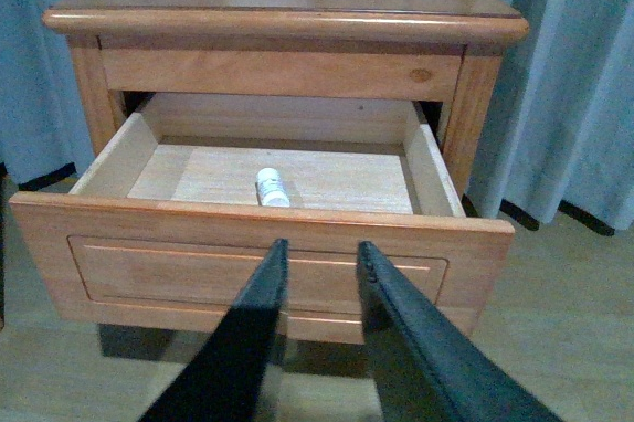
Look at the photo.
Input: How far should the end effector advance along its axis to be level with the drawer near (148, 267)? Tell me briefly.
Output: Approximately 19.3 cm.
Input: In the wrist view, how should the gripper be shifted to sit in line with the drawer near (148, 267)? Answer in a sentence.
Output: Slide 11.7 cm to the left and 18.5 cm down.
